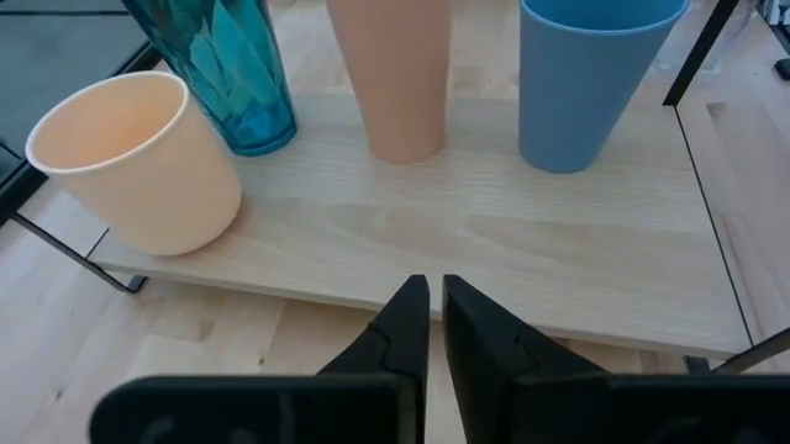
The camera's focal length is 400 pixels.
**Question:** by how far is the blue cup at pixel (590, 38) above or below the gripper axis in the wrist cam image
Tell me briefly.
**Answer:** About 3.0 inches up.

**Question:** can u tell if the blue cup at pixel (590, 38) is left or right of gripper
Tell me briefly.
**Answer:** Going by the photo, right.

**Question:** Left/right offset of the shelf board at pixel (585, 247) with respect to the end effector? Tell me briefly.
**Answer:** Just about 4.1 inches to the right.

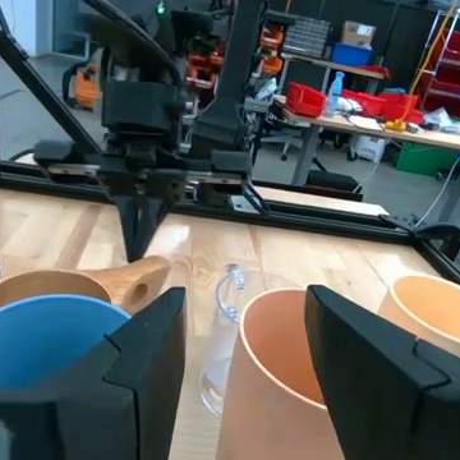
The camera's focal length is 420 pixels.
**Question:** by how far is the orange cup at pixel (275, 423) above or below the gripper axis in the wrist cam image
Tell me briefly.
**Answer:** About 2.7 inches down.

**Question:** can u tell if the orange cup at pixel (275, 423) is left or right of gripper
Tell me briefly.
**Answer:** Going by the photo, right.

**Question:** Left/right offset of the blue cup at pixel (26, 343) with respect to the end effector? Tell me briefly.
**Answer:** Just about 4.0 inches to the left.

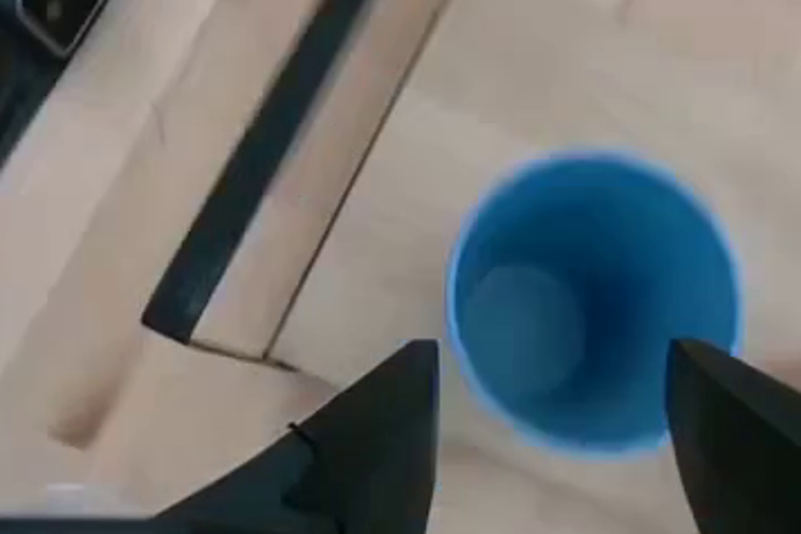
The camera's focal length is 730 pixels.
**Question:** can u tell if the blue cup is left or right of gripper
Tell me briefly.
**Answer:** Going by the photo, right.

